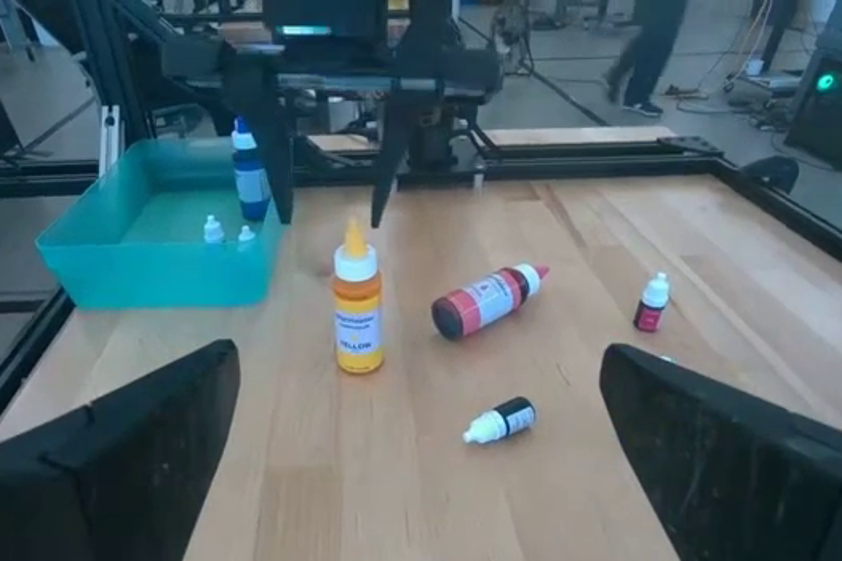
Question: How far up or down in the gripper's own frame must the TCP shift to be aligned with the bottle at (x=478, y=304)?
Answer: down by 9.9 centimetres

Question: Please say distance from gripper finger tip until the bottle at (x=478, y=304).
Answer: 29.7 centimetres

